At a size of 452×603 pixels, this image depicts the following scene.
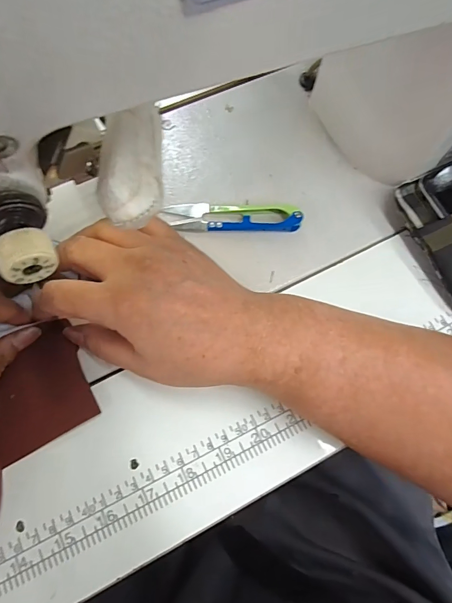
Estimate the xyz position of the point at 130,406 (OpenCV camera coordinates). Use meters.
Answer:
(-0.060, 0.066, 0.238)

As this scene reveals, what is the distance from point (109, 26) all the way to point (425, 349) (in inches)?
7.95

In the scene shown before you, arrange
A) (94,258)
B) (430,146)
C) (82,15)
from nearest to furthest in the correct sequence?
(82,15)
(94,258)
(430,146)

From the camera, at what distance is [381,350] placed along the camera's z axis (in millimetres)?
205

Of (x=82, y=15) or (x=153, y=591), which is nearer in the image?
(x=82, y=15)

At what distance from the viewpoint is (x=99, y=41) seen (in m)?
0.106

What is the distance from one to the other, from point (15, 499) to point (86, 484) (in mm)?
41

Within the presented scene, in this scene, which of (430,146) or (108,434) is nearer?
(108,434)

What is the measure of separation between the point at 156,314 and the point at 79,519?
128 millimetres

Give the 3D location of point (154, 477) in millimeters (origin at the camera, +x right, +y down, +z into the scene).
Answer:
(-43, 105, 227)

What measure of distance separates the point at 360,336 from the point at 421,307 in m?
0.088

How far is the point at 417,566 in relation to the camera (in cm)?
33.5

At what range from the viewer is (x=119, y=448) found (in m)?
0.230

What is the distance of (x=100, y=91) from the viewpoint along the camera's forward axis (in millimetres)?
118

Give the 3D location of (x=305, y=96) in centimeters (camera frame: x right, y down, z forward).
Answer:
(6.7, -17.4, 32.8)

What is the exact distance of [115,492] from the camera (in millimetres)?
224

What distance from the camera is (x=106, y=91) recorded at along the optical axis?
11.8 cm

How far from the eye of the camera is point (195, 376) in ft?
0.683

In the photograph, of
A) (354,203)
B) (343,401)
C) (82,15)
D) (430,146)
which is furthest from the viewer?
(354,203)

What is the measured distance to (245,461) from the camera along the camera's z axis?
0.232 m

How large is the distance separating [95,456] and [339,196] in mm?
250

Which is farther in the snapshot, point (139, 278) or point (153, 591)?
point (153, 591)

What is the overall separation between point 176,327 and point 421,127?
0.209 metres
